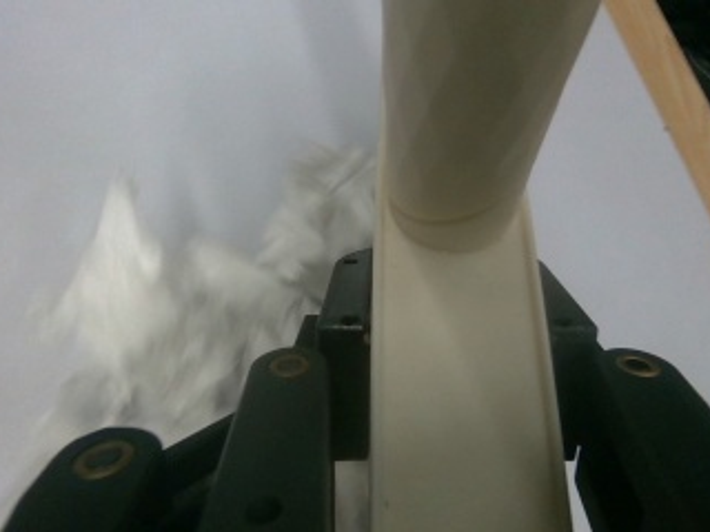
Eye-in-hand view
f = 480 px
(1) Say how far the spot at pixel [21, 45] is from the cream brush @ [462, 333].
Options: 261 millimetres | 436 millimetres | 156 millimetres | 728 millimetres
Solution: 156 millimetres
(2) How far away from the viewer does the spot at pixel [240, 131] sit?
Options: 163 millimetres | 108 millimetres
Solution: 163 millimetres
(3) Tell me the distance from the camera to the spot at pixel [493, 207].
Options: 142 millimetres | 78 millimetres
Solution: 78 millimetres
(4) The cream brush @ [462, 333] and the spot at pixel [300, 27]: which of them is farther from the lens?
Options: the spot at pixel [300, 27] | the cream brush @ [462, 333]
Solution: the spot at pixel [300, 27]
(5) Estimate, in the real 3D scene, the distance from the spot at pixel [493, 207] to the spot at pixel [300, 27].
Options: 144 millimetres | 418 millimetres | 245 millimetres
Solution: 144 millimetres
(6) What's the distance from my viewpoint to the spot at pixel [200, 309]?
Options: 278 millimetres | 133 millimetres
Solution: 133 millimetres
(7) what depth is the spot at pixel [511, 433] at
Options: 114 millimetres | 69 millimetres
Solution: 69 millimetres
